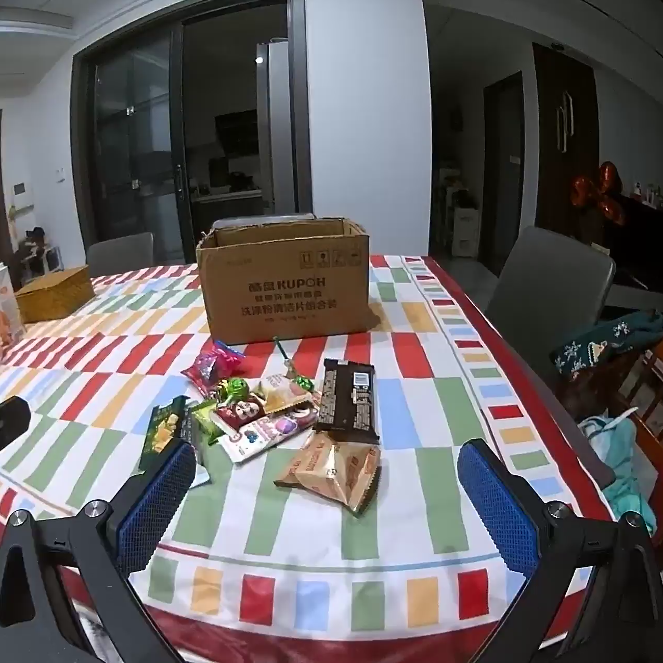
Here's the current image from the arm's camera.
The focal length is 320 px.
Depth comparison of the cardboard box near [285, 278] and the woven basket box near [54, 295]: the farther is the woven basket box.
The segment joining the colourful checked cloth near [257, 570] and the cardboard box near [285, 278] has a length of 0.341 metres.
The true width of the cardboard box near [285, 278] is 0.227 metres.
